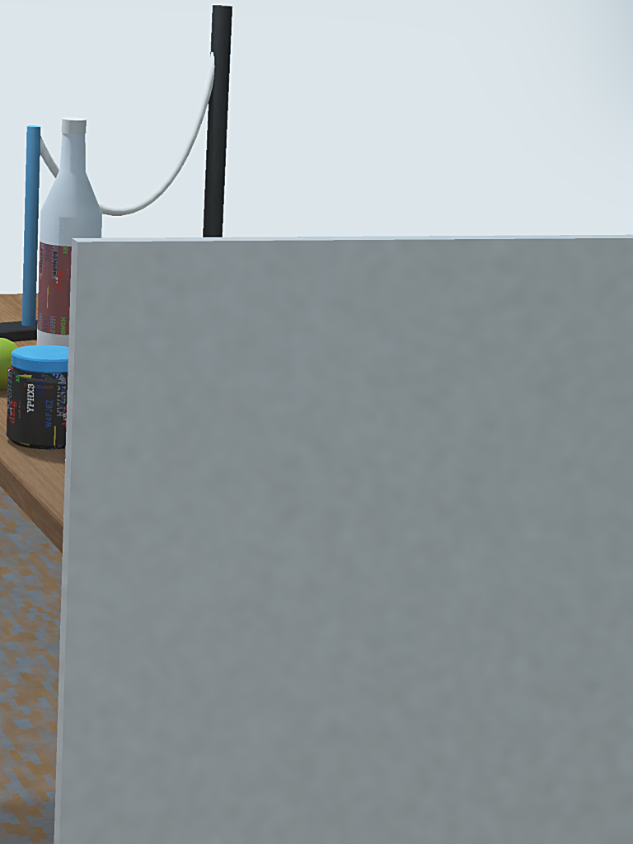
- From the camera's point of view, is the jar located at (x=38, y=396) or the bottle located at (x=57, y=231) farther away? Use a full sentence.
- Comparing the bottle located at (x=57, y=231) with the jar located at (x=38, y=396), the object at greater depth is the bottle.
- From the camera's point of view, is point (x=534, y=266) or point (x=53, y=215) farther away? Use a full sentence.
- Comparing point (x=53, y=215) with point (x=534, y=266), the object at greater depth is point (x=53, y=215).
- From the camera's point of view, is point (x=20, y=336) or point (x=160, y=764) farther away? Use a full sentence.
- Comparing point (x=160, y=764) with point (x=20, y=336), the object at greater depth is point (x=20, y=336).
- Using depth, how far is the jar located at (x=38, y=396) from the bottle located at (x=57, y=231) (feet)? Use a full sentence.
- The distance from the jar located at (x=38, y=396) to the bottle located at (x=57, y=231) is 1.5ft.
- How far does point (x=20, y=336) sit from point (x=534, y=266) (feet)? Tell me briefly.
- The distance of point (x=534, y=266) from point (x=20, y=336) is about 3.2ft.
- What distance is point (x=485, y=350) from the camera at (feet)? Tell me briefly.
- The distance from the camera to point (x=485, y=350) is 7.7ft.
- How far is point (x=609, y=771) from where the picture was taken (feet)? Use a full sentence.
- Relative to the camera, point (x=609, y=771) sits at a depth of 8.2ft.
